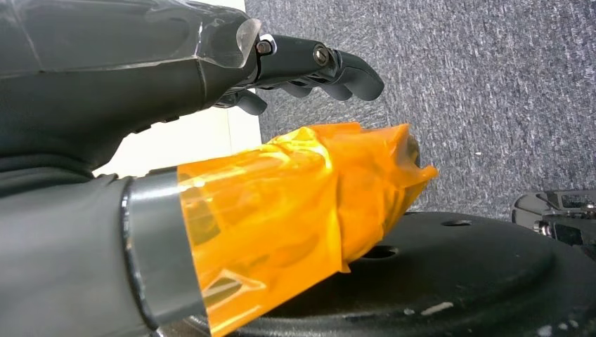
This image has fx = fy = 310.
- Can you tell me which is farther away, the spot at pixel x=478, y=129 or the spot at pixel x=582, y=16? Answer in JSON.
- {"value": "spot at pixel x=478, y=129"}
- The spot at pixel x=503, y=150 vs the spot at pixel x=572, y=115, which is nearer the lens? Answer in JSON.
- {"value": "spot at pixel x=572, y=115"}
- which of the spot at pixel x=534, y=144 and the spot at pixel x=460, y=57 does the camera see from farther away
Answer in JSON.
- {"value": "spot at pixel x=460, y=57"}
